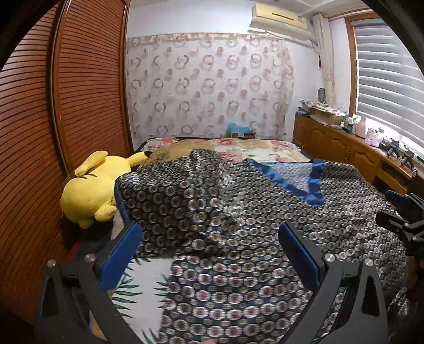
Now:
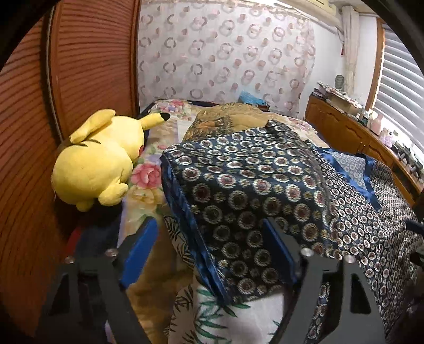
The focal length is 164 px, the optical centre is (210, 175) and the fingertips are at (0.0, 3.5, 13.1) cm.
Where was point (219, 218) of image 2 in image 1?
[133, 205]
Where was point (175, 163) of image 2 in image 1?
[119, 181]
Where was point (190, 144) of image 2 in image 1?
[136, 172]
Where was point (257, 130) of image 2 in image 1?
[182, 158]
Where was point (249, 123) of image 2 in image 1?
[179, 154]
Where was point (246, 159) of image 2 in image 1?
[159, 176]
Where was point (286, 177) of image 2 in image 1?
[171, 182]
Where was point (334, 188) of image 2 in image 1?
[256, 193]
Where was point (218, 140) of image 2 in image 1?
[153, 168]
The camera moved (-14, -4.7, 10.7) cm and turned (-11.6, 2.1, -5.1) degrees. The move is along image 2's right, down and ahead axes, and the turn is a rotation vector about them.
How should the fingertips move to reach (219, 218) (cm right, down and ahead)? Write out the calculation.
Match in image 1: (133, 205)
Lens distortion: too large to triangulate
Depth by eye ≈ 12.4 cm
Right of the camera = (x − centre x) × depth / focal length = (219 − 210) × 12.4 / 164 = 0.7 cm
Down from the camera = (y − centre y) × depth / focal length = (218 − 175) × 12.4 / 164 = 3.3 cm
From the fingertips = (right, down, depth) − fingertips = (0.7, 3.3, 12.4) − (0.0, 3.5, 13.1) = (0.7, -0.2, -0.7) cm
Would the fingertips close on that exact spot? yes
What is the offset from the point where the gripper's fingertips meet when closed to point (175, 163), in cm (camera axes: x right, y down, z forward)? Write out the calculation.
Match in image 1: (119, 181)
Lens distortion: too large to triangulate
Depth by eye ≈ 13.9 cm
Right of the camera = (x − centre x) × depth / focal length = (175 − 210) × 13.9 / 164 = -3.0 cm
Down from the camera = (y − centre y) × depth / focal length = (163 − 175) × 13.9 / 164 = -1.0 cm
From the fingertips = (right, down, depth) − fingertips = (-3.0, -1.0, 13.9) − (0.0, 3.5, 13.1) = (-3.0, -4.5, 0.8) cm
Would the fingertips close on that exact spot? no
